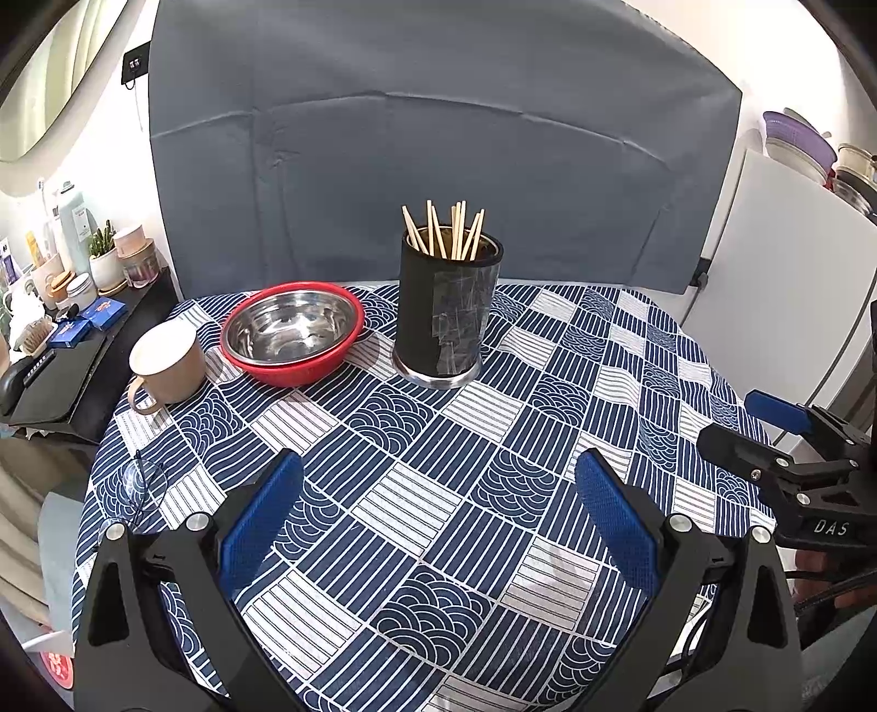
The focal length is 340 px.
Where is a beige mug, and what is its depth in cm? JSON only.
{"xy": [165, 362], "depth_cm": 28.6}
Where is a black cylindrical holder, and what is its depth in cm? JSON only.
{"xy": [445, 297], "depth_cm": 32.5}
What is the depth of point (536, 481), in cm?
31.5
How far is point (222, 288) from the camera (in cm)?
49.7
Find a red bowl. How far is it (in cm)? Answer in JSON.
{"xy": [306, 372], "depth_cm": 34.0}
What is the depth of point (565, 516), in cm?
28.4
